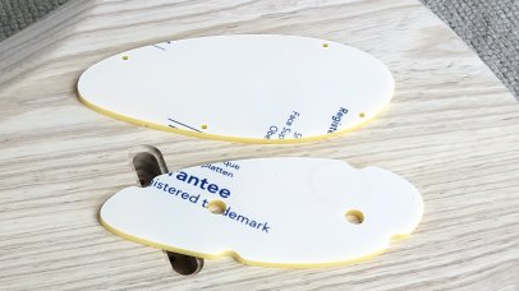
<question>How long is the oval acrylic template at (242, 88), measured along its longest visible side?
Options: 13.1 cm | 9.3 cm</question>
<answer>13.1 cm</answer>
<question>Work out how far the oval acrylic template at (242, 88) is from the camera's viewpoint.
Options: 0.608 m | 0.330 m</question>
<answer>0.608 m</answer>
